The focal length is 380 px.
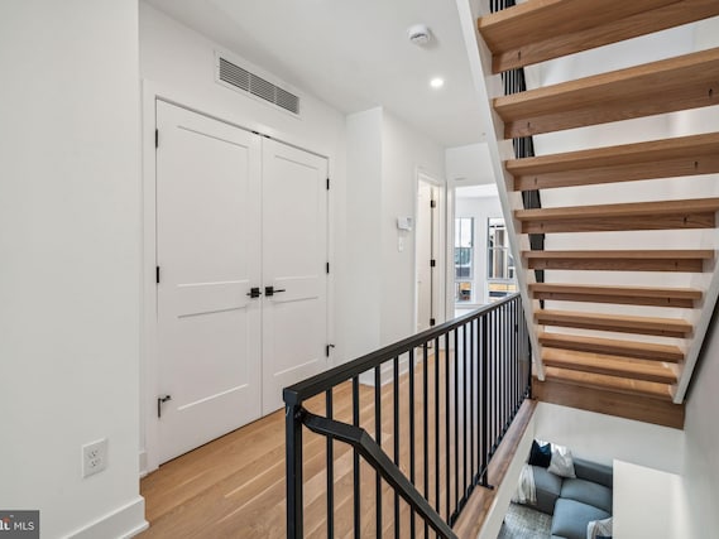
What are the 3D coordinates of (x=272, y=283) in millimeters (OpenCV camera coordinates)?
(-657, 104, 2825)

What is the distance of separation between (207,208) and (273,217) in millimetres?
558

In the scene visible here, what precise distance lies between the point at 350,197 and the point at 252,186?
45.0 inches

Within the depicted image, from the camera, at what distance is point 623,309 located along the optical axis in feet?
11.4

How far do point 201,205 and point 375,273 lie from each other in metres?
1.63

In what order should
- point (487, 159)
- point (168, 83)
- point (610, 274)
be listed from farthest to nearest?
point (487, 159) → point (610, 274) → point (168, 83)

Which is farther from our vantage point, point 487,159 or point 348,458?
point 487,159

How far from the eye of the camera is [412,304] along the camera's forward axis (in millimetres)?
3988

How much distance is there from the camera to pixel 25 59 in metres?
1.30

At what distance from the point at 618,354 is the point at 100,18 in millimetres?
3481

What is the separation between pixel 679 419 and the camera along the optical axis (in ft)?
9.23

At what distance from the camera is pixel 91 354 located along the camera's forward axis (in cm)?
148

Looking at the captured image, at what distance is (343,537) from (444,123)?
358 centimetres

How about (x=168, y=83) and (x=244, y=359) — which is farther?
(x=244, y=359)

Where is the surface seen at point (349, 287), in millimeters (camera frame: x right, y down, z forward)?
(-96, 166, 3540)

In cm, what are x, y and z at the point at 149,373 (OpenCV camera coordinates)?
(-116, 57, 206)

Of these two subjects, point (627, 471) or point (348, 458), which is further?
point (627, 471)

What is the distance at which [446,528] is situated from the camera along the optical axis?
1206 millimetres

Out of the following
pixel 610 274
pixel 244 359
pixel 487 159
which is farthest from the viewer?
pixel 487 159

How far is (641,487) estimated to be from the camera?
4223 mm

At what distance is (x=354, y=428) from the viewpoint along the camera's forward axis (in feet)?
2.70

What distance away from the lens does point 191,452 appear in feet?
7.42

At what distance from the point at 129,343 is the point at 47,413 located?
353 mm
